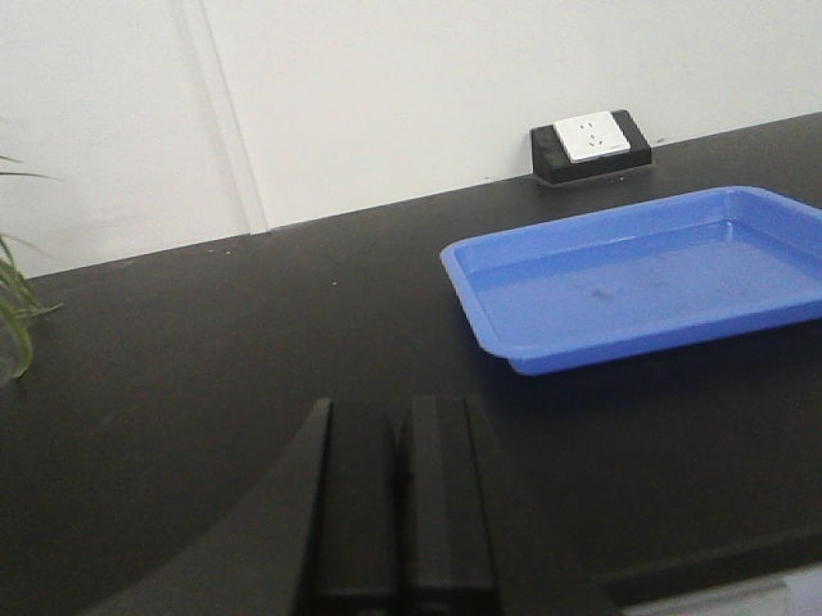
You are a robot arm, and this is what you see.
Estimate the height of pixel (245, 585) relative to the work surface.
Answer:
About 7.8 inches.
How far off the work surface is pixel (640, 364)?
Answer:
About 0.0 inches.
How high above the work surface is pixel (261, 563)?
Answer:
About 7.7 inches.
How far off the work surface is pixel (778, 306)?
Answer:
About 1.2 inches.
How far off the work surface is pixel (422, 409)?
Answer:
About 7.4 inches.
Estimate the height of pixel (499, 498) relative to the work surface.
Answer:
About 7.3 inches.
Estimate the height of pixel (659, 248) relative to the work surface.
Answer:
About 0.0 inches.
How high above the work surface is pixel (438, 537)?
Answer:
About 7.5 inches.
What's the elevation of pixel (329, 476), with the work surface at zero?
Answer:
About 7.5 inches.
